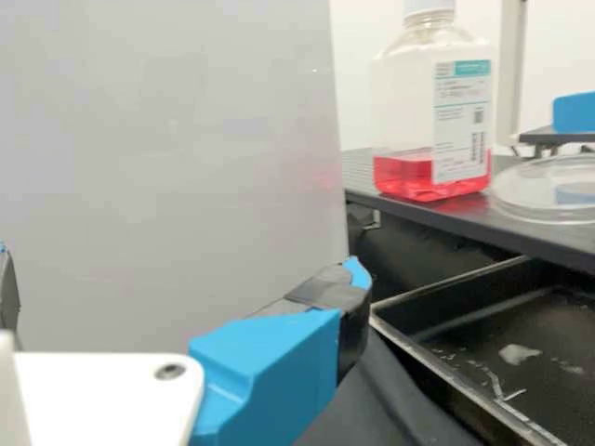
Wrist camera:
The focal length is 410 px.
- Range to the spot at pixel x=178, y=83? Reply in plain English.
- 26.7 centimetres or so.
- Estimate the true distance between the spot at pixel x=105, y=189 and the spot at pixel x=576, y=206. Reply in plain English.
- Approximately 30.0 centimetres.
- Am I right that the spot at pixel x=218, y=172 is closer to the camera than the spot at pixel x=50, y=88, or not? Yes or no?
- No.
